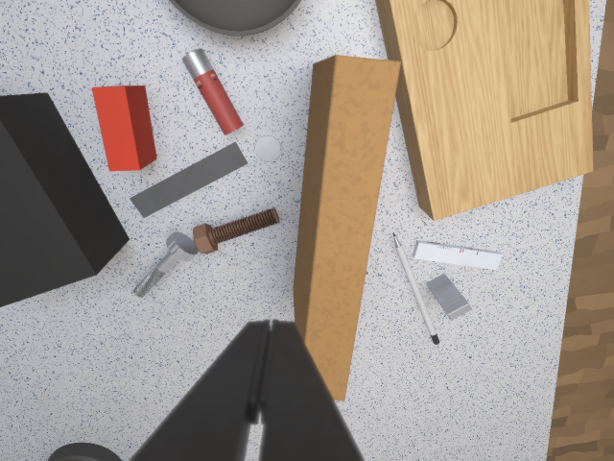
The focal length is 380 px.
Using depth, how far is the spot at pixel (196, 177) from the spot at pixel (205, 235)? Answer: 5.3 cm
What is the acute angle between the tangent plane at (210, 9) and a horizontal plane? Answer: 39°
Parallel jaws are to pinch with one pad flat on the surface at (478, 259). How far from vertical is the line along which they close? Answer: 0°
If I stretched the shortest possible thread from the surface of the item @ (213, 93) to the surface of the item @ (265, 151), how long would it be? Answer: 1.8 cm
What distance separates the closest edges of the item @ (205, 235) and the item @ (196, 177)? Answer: 2.8 cm
